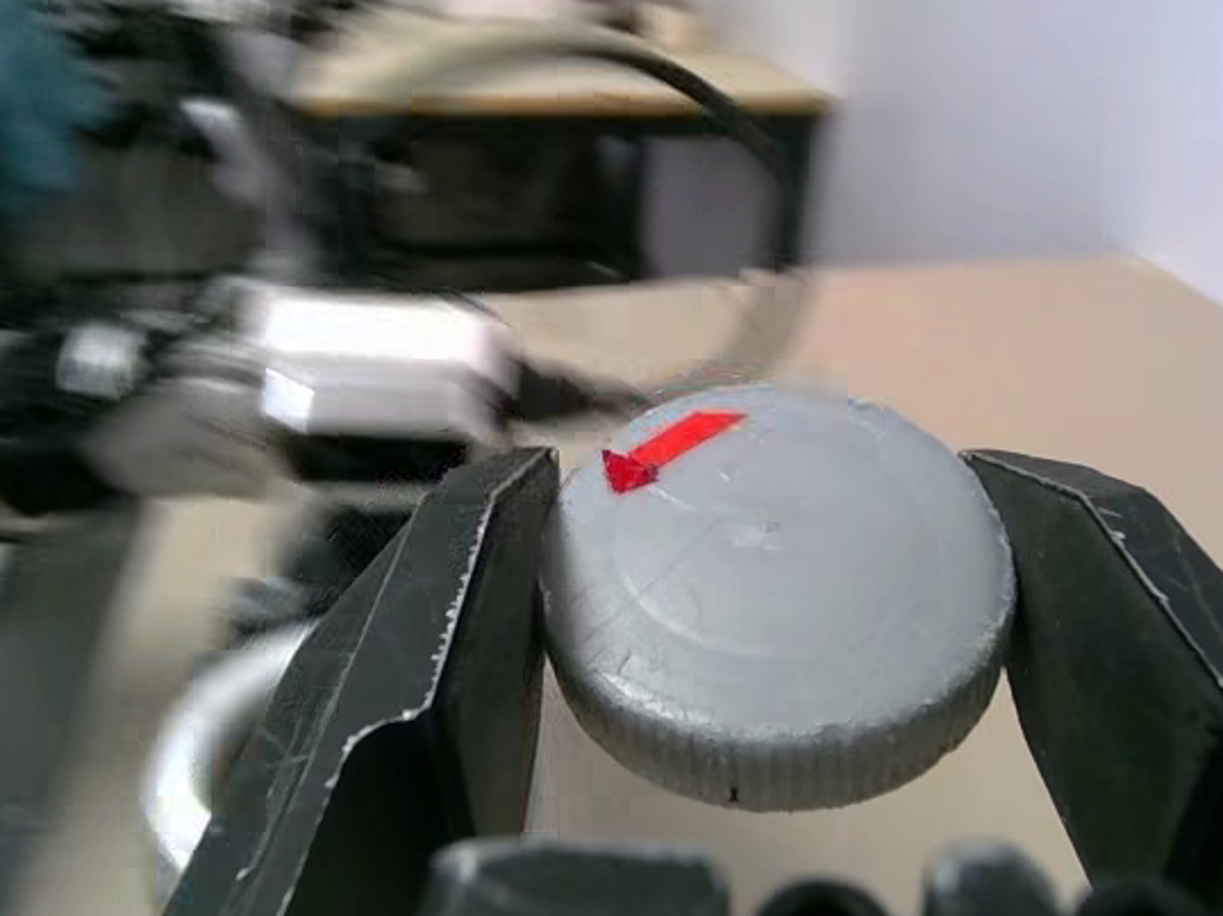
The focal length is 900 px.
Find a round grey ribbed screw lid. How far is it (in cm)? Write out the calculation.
Pixel: (780, 612)
Endpoints: (549, 554), (1003, 645)
Span in the image = sqrt((1003 - 549)**2 + (645 - 554)**2) = 463 px
Physical span ~ 4.4 cm
Distance = focal length * physical span / span in the image = 900 * 4.4 / 463 = 8.6 cm
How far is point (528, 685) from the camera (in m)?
0.08
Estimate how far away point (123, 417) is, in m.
0.27
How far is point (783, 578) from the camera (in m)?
0.08
